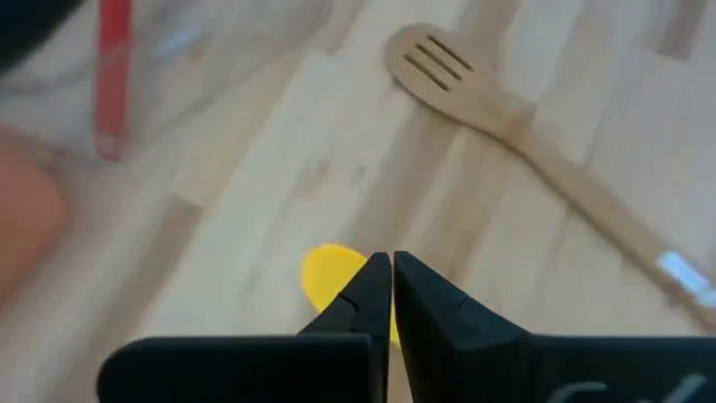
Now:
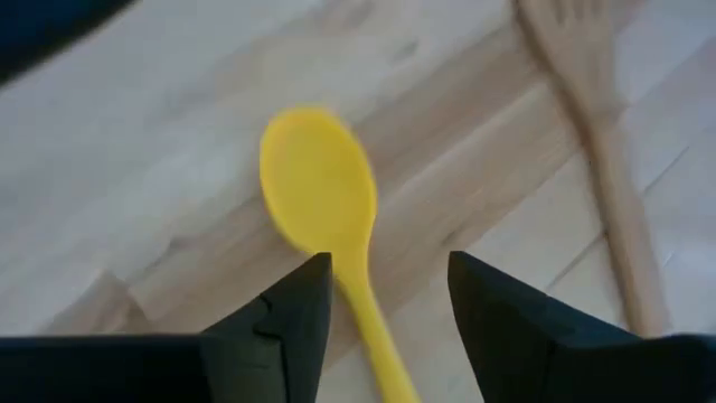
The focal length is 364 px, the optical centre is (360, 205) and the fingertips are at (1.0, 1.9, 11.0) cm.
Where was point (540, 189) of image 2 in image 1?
[503, 200]
